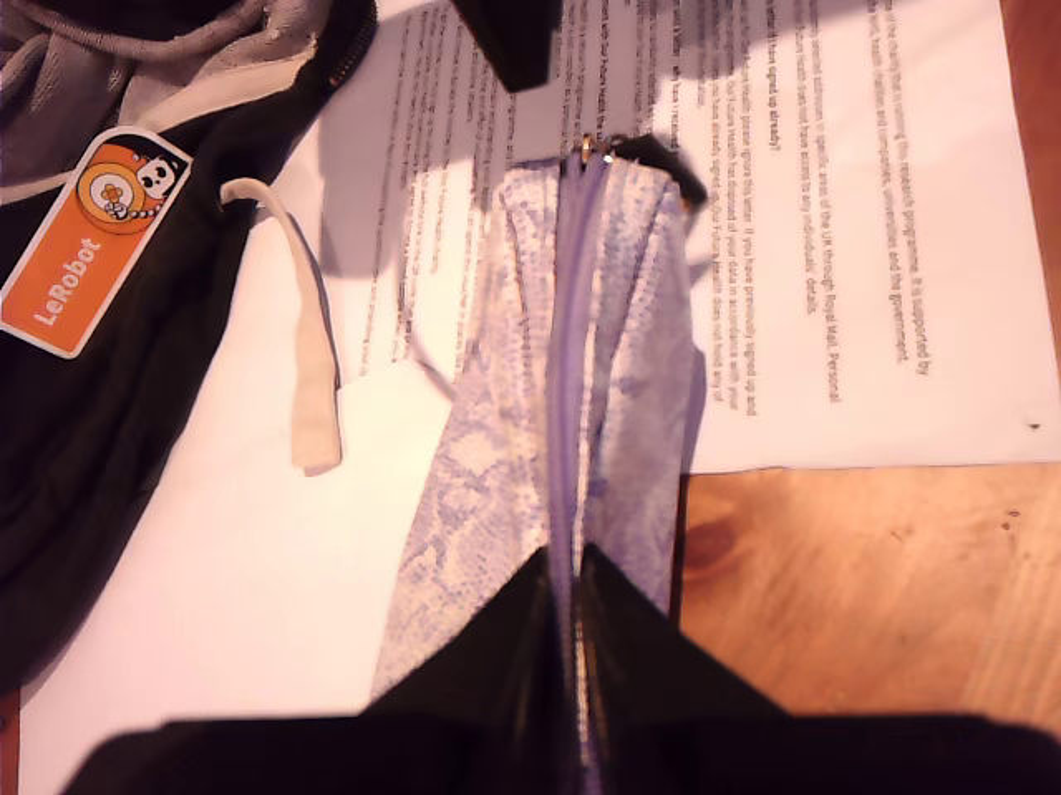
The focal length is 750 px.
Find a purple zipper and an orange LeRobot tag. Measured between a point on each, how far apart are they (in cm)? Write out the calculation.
Purple zipper: at (572, 332), depth ≈ 13.4 cm
Orange LeRobot tag: at (92, 240), depth ≈ 31.3 cm
Difference in the image plane ≈ 20.0 cm
Depth difference = 31.3 - 13.4 = 17.9 cm
Straight-line distance = √(difference in the image plane² + depth difference²) = √(20.0² + 17.9²) = 26.8 cm
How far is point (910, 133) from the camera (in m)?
0.211
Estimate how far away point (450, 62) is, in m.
0.289
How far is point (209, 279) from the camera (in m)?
0.291
